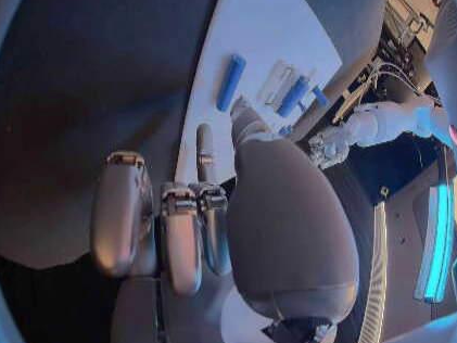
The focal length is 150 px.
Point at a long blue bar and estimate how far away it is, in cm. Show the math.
Location: (230, 83)
Endpoints: (220, 109), (240, 55)
Apparent size = sqrt((240 - 220)^2 + (109 - 55)^2) = 58 px
True size ≈ 4.9 cm
Depth = focal length * true size / apparent size = 150 * 4.9 / 58 = 12.7 cm
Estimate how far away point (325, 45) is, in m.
0.190
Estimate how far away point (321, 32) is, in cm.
16.0
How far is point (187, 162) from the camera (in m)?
0.216
